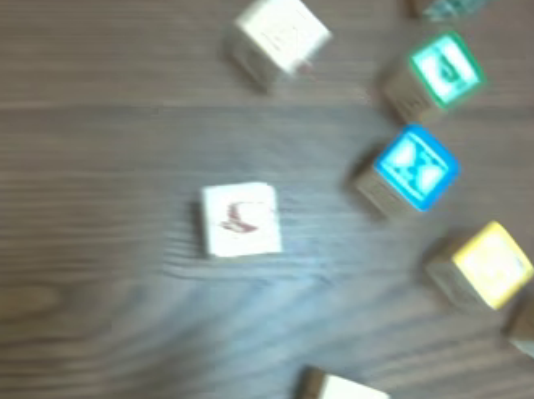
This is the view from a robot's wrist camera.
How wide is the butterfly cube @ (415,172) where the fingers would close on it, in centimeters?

Something like 4.1 cm.

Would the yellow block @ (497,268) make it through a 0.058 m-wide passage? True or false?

True

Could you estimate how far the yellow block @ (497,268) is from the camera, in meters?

Around 0.245 m.

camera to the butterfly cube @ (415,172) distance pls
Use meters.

About 0.243 m.

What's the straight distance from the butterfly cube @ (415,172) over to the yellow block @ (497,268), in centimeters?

Just about 6.0 cm.

